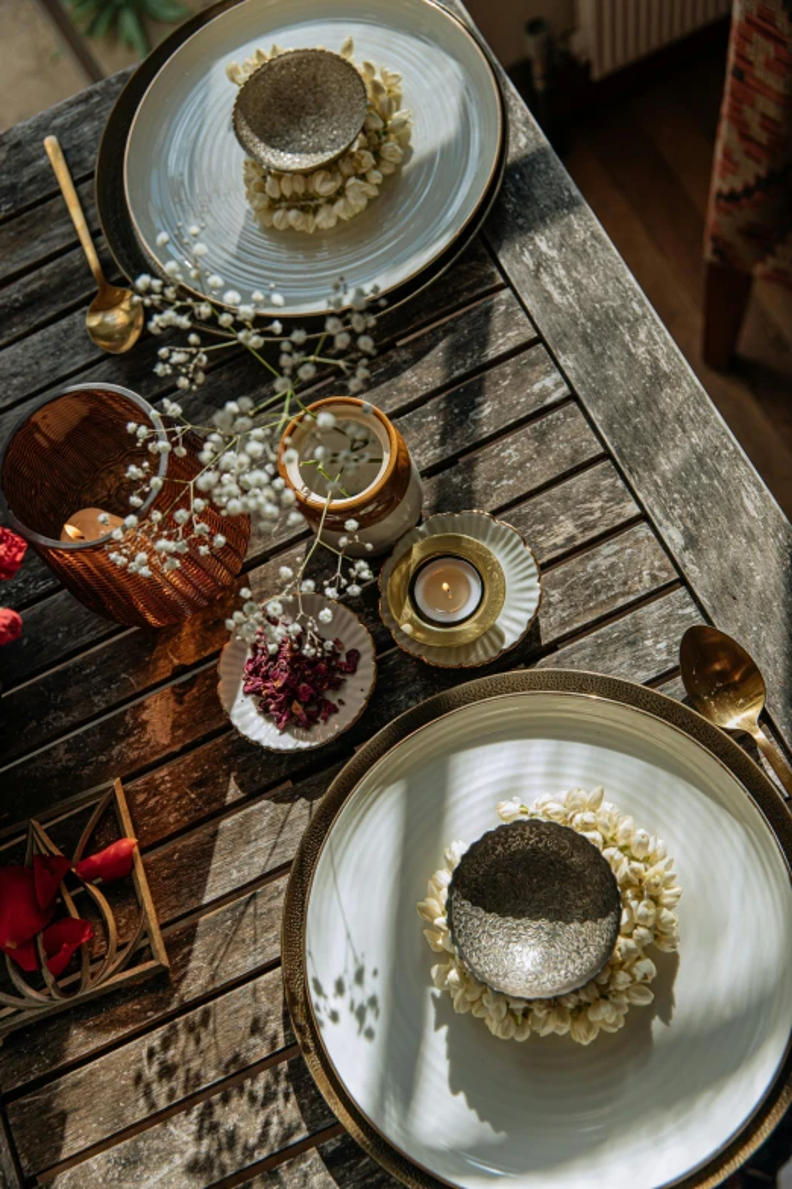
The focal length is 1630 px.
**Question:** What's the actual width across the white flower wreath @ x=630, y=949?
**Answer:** About 12.6cm, judging by the image.

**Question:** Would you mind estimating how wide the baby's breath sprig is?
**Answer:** Approximately 12.5cm.

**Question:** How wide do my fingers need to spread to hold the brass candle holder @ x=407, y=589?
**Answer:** I'd say 6.6cm.

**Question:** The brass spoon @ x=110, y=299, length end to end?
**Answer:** Roughly 13.9cm at its longest.

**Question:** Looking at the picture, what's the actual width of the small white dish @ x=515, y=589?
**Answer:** Something like 8.5cm.

